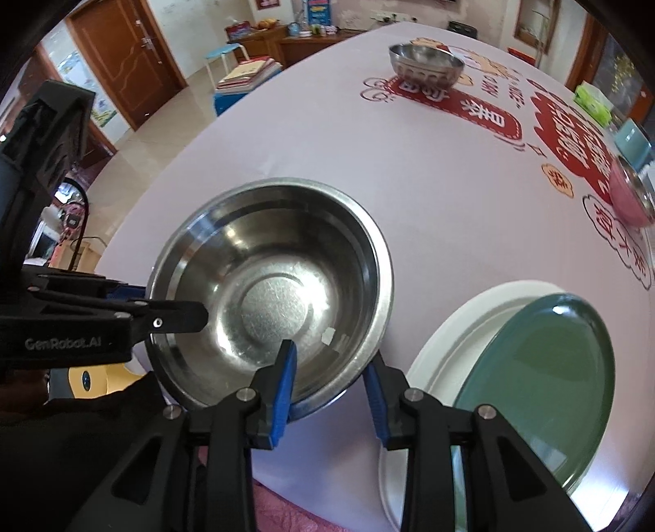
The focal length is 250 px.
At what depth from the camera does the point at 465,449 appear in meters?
0.061

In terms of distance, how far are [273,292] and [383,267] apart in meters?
0.081

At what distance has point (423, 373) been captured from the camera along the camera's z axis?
13.4cm

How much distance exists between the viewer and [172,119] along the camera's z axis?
1.733m

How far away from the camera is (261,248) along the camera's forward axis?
172 millimetres

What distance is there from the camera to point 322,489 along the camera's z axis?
128mm

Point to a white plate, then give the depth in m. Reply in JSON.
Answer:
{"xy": [451, 328], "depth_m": 0.141}

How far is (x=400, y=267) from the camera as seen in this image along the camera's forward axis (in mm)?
178

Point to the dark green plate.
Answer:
(541, 388)

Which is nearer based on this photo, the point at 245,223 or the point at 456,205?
the point at 245,223

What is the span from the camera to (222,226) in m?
0.160

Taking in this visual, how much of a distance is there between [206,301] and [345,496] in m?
0.170

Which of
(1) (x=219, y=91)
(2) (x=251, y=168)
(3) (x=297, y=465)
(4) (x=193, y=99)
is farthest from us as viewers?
(4) (x=193, y=99)

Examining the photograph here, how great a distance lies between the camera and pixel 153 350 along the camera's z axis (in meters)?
0.117

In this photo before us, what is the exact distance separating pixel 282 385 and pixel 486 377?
10.6cm

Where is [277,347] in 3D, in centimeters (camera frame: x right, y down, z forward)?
(-3.3, 4.2, 15.6)

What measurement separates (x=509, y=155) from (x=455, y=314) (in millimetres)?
226

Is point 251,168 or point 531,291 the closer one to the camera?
point 531,291

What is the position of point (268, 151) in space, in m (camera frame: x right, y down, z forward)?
(-0.065, -0.141, 0.237)
